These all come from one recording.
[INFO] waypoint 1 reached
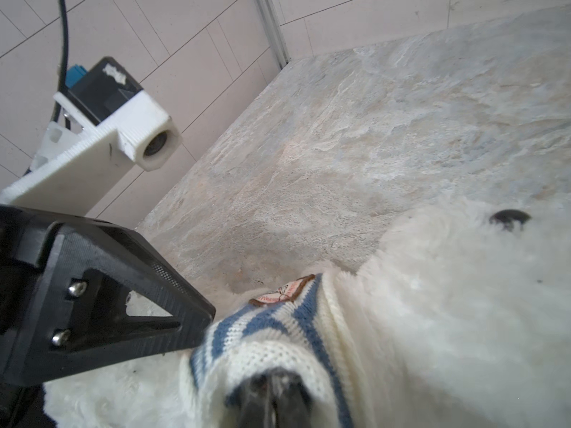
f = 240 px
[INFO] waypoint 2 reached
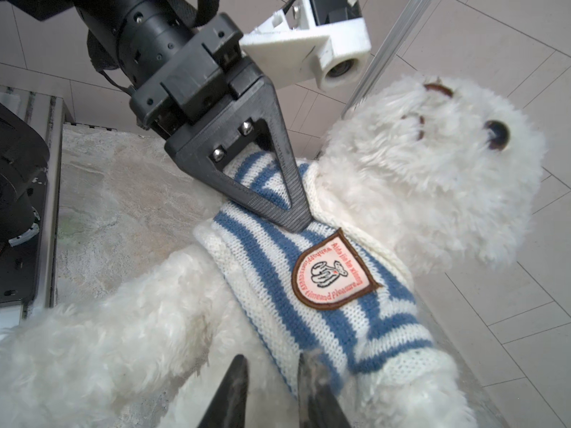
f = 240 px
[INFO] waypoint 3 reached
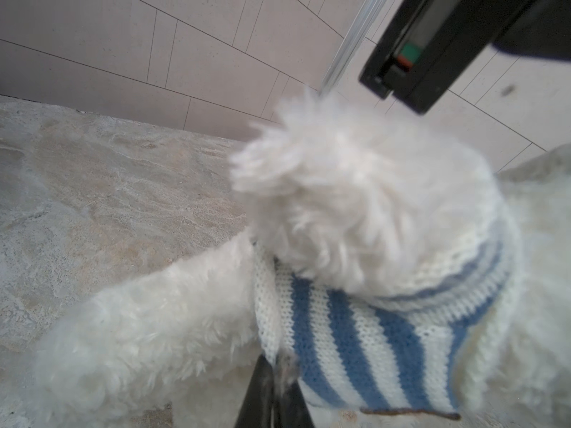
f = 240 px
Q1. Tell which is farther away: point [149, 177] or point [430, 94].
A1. Point [149, 177].

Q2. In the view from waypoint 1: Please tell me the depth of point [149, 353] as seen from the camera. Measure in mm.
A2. 107 mm.

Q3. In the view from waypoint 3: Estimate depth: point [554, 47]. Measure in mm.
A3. 75 mm.

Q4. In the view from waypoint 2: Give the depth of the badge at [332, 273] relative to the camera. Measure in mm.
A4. 121 mm.

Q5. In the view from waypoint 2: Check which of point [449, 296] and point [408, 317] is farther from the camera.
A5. Point [449, 296].

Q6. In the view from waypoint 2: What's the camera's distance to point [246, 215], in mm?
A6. 143 mm.

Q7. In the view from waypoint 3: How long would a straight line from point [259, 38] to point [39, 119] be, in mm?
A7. 453 mm.

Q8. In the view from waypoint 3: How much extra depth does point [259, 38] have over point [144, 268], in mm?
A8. 305 mm.

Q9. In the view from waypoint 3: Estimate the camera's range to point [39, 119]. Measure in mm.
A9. 341 mm.

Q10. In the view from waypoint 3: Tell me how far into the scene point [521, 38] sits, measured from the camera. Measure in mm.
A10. 76 mm.

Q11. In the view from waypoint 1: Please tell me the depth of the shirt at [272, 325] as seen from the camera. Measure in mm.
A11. 96 mm.

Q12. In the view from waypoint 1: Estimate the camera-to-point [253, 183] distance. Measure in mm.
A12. 409 mm.

